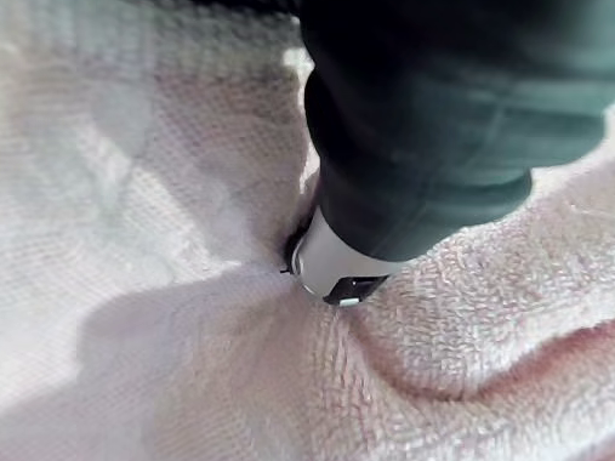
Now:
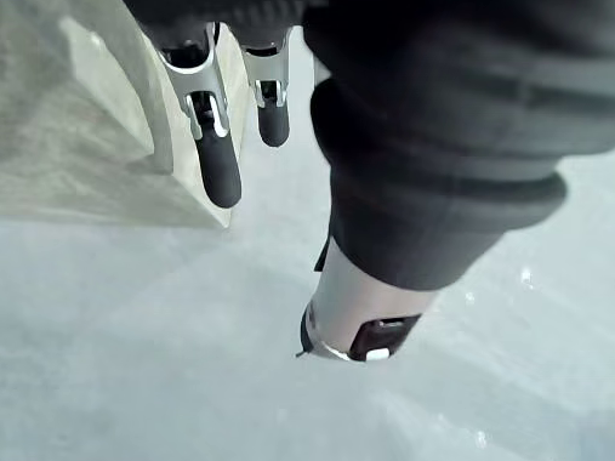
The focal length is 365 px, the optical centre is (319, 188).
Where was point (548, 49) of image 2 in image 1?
on the gripper
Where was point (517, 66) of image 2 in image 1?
on the gripper
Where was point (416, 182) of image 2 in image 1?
on the gripper
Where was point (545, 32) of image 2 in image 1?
on the gripper
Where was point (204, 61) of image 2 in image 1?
moved
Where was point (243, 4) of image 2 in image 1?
on the gripper
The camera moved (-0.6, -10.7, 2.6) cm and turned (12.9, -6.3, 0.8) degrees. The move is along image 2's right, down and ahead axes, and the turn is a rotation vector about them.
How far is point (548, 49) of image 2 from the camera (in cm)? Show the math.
Match in image 1: it moves with the camera, so can't triangulate
Depth by eye ≈ 4.5 cm
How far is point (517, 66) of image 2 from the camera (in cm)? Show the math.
Match in image 1: it moves with the camera, so can't triangulate
Depth by eye ≈ 4.6 cm
